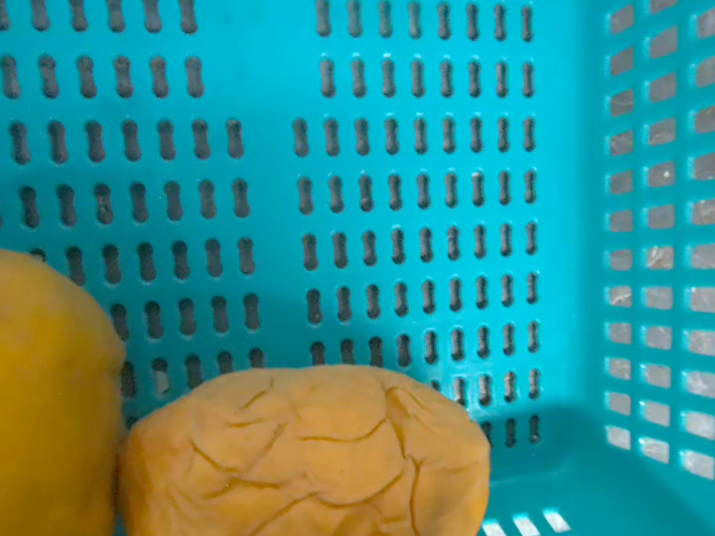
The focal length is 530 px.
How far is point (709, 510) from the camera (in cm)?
14.5
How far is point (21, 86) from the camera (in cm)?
13.5
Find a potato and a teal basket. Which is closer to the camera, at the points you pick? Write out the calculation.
Potato: pixel (302, 497), depth ≈ 11.3 cm
Teal basket: pixel (669, 156), depth ≈ 14.3 cm
Comparison: 11.3 < 14.3
Closer: potato
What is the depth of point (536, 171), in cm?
17.0
